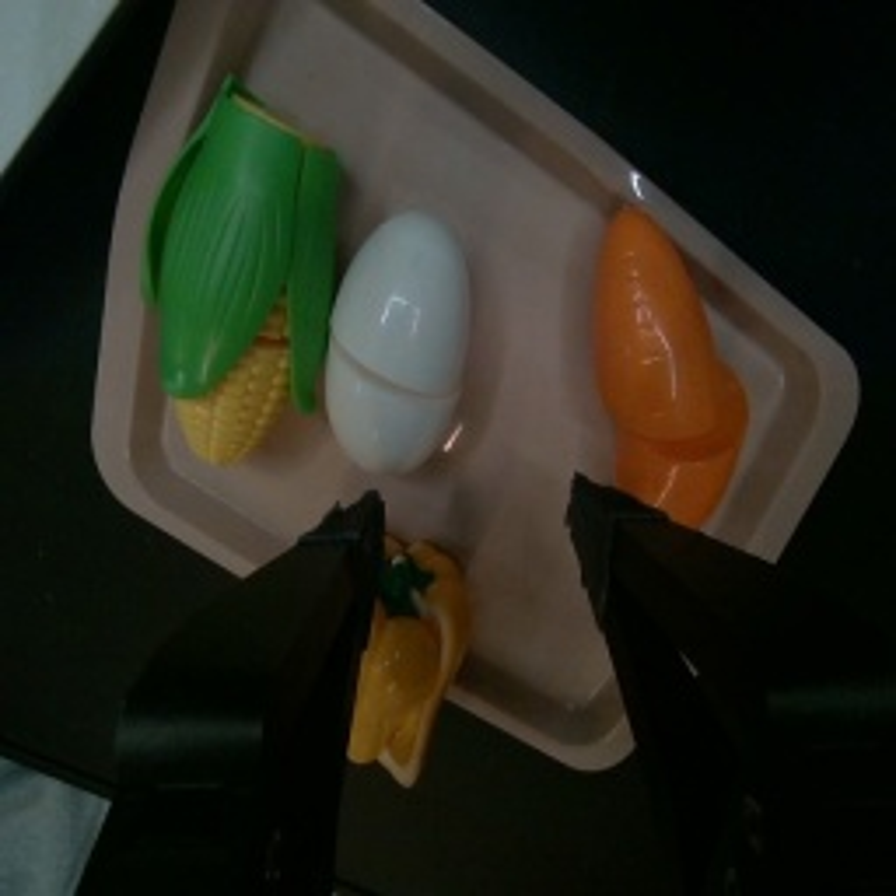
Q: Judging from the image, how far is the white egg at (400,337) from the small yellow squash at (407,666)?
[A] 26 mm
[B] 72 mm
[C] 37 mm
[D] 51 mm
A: B
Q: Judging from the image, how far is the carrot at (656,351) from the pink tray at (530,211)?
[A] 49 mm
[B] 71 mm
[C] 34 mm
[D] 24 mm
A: A
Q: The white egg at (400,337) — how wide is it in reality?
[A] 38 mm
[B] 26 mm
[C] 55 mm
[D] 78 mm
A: A
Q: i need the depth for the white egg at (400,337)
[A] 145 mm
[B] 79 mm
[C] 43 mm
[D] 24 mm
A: A
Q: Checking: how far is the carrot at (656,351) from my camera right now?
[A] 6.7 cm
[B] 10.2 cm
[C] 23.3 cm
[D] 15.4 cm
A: D
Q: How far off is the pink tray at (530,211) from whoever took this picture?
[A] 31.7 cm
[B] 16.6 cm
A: B
